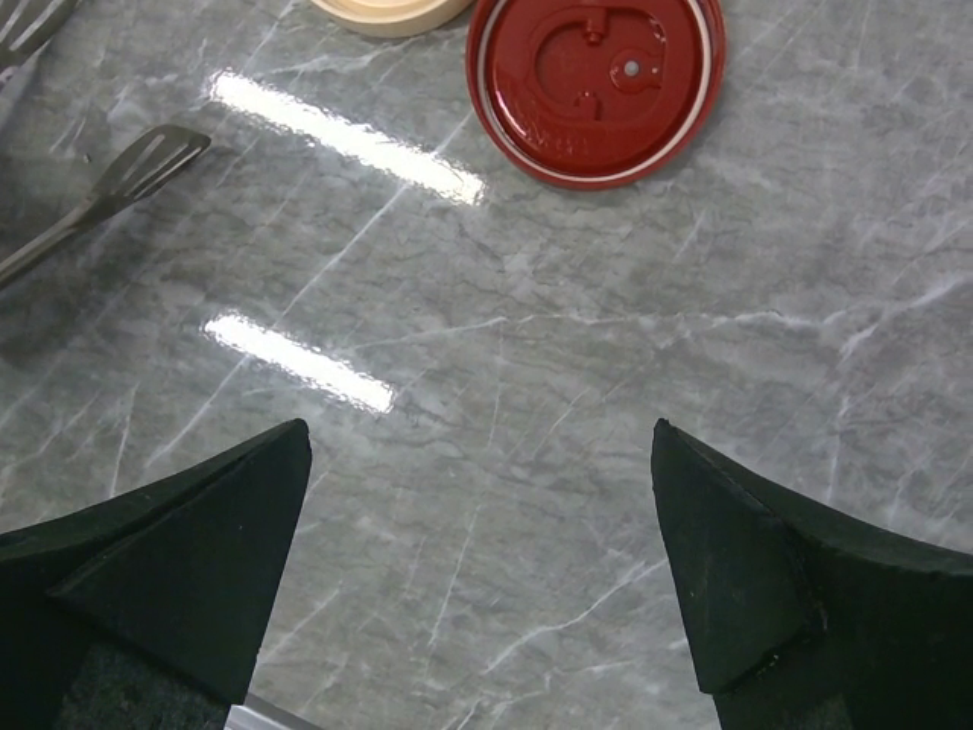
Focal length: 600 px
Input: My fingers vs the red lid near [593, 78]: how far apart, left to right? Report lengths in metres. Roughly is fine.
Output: right by 0.05 m
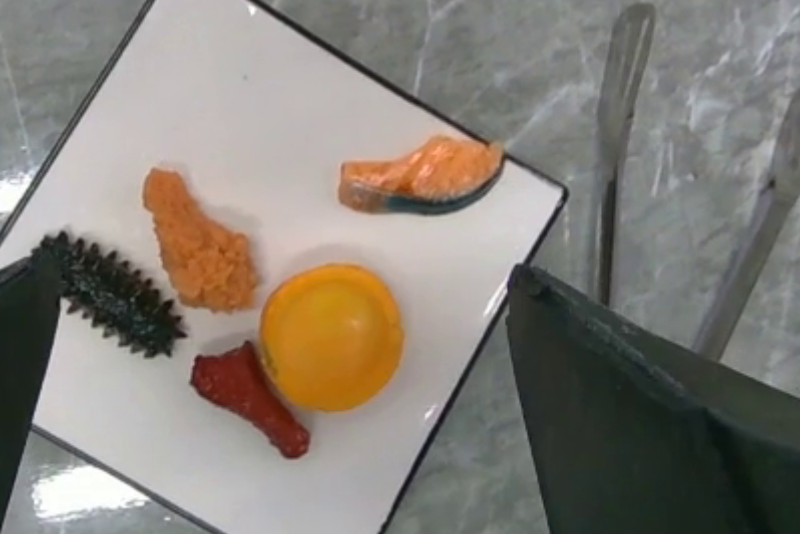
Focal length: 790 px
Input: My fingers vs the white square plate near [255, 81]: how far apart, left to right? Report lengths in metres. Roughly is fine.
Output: left by 0.02 m
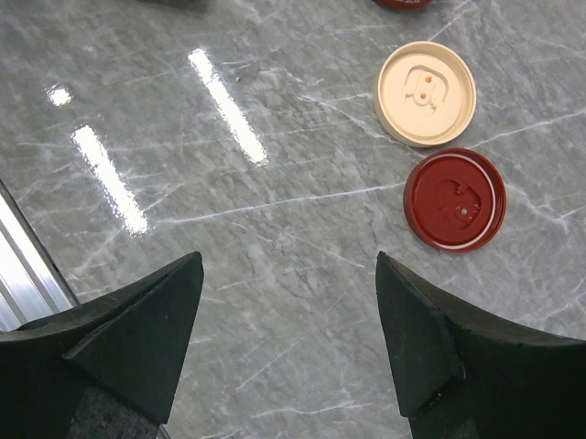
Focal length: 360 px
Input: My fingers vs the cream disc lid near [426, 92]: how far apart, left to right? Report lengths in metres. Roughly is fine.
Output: right by 0.15 m
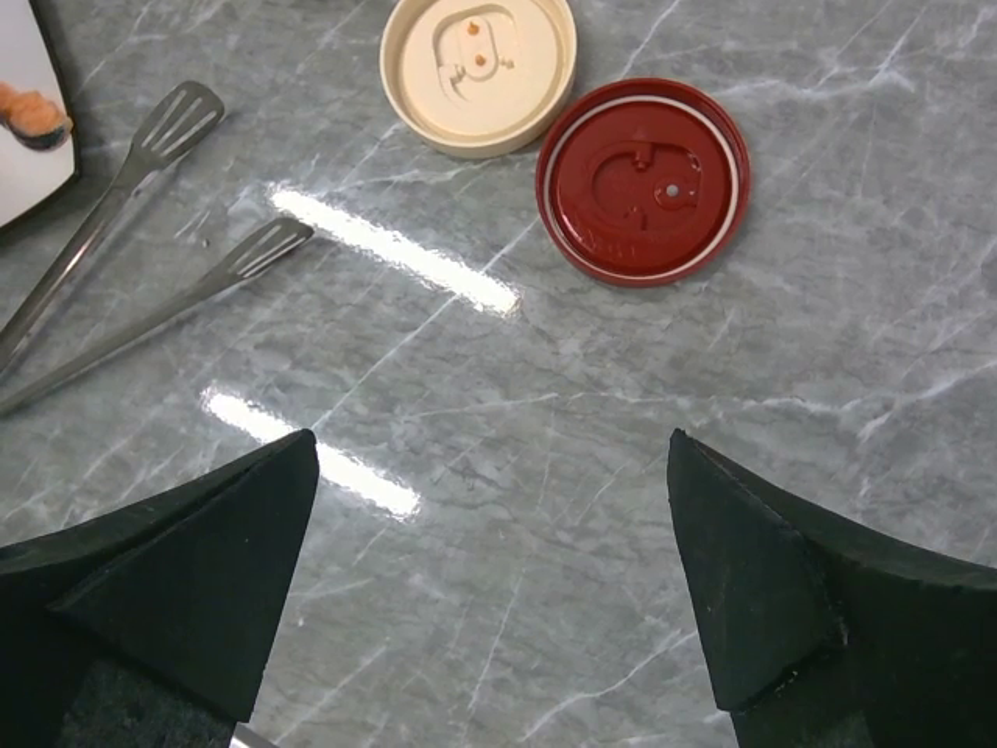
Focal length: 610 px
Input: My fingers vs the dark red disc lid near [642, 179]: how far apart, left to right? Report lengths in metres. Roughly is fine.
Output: right by 0.08 m
